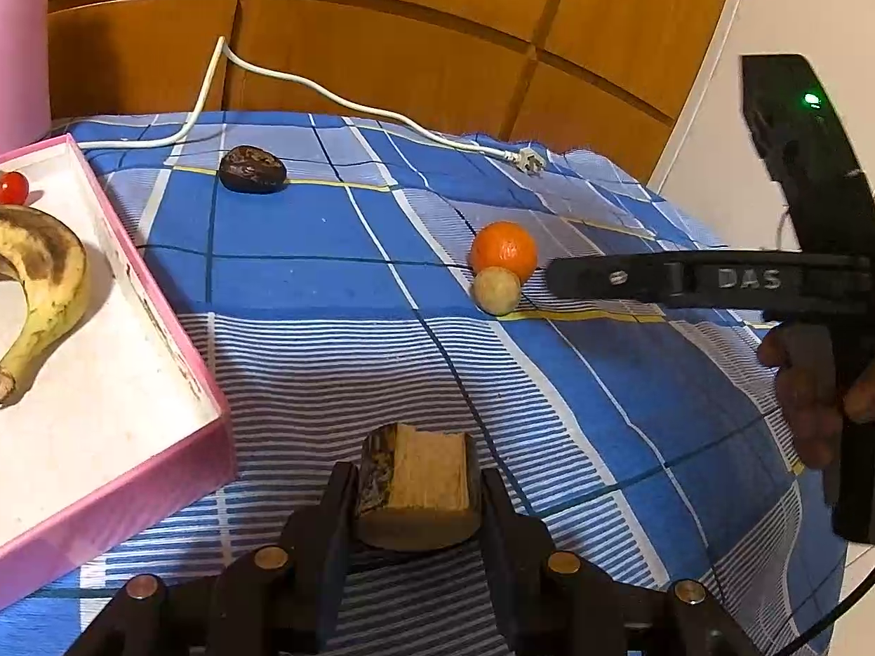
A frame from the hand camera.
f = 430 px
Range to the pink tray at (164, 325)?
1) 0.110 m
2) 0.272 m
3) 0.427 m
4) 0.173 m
1
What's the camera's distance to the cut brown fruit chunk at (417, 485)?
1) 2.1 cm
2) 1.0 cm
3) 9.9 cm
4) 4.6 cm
3
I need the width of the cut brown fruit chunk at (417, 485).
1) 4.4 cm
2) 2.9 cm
2
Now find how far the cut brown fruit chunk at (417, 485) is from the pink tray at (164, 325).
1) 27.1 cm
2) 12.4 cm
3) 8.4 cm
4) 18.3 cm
3
